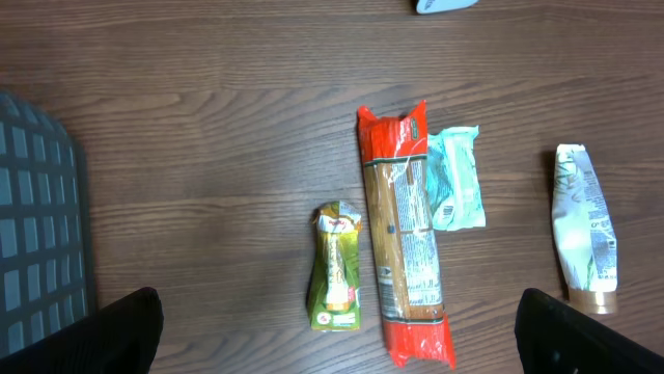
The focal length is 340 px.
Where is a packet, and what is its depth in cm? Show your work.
Location: (392, 136)
Opposite edges: (373, 241), (434, 234)
Size in pixels = sqrt((434 - 373)**2 + (241 - 234)**2) = 61 px
Actual size ~ 6.9 cm
Depth = focal length * actual size / size in pixels = 340 * 6.9 / 61 = 38.5 cm
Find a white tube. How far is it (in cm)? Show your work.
Location: (586, 243)
Opposite edges: (563, 145), (602, 313)
Size in pixels = sqrt((602 - 563)**2 + (313 - 145)**2) = 172 px
Actual size ~ 21.0 cm
Depth = focal length * actual size / size in pixels = 340 * 21.0 / 172 = 41.5 cm
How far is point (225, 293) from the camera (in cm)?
38.8
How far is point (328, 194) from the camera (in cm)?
40.8
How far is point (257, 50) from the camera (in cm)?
40.2
